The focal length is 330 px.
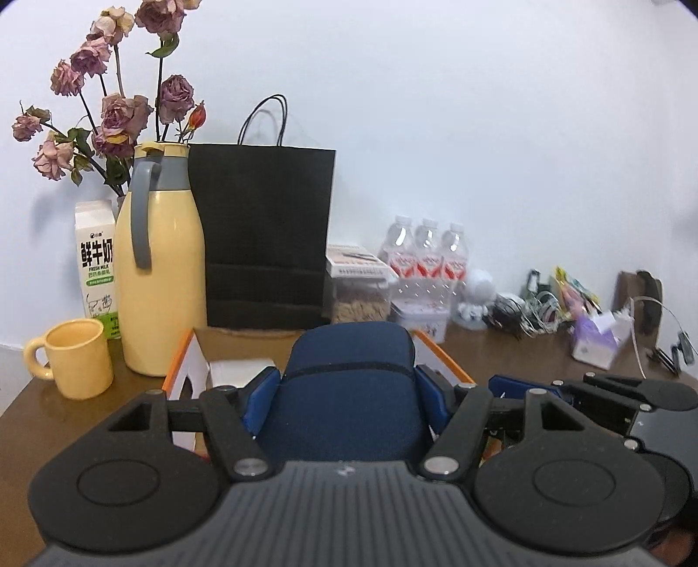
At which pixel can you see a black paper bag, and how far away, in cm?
[266,235], 51.1 cm

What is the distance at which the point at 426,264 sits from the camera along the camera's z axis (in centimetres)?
64.9

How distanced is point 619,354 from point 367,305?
66.3cm

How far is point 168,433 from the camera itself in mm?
70

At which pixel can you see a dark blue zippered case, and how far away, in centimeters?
[349,392], 12.5 centimeters

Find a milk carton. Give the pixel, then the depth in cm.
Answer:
[96,274], 40.6 cm

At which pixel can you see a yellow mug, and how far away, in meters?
(76, 357), 0.284 meters

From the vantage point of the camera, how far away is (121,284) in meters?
0.348

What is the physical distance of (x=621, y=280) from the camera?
86.5 centimetres

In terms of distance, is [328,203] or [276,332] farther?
[328,203]

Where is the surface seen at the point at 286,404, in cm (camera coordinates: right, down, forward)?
(-2.4, 4.5, 12.4)

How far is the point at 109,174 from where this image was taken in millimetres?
406

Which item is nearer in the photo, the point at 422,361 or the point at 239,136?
the point at 422,361

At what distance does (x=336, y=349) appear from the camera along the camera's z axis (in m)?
0.150

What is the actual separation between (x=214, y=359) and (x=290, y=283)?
0.184 meters

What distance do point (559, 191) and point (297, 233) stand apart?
2.320 ft

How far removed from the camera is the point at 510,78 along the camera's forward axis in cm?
59.7

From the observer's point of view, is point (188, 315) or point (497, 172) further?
point (497, 172)

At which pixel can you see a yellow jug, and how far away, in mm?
(159, 279), 354 mm

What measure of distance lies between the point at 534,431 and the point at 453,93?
72.8 centimetres

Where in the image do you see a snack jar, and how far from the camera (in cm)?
[359, 300], 55.8 cm

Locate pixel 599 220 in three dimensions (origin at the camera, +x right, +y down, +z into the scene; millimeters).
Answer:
(786, -221, 776)

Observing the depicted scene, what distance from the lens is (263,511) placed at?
0.045 m
